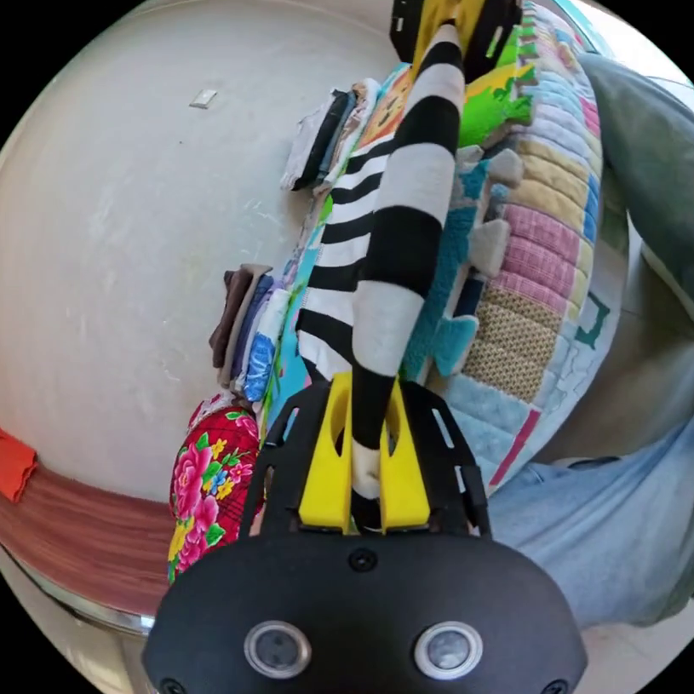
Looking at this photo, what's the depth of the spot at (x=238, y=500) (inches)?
20.4 in
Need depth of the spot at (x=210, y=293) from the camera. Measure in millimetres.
1014 mm
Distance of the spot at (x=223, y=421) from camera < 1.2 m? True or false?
true
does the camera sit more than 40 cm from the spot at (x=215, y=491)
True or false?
true
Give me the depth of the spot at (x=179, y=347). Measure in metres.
1.018 m
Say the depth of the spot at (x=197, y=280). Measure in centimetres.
97.3 cm
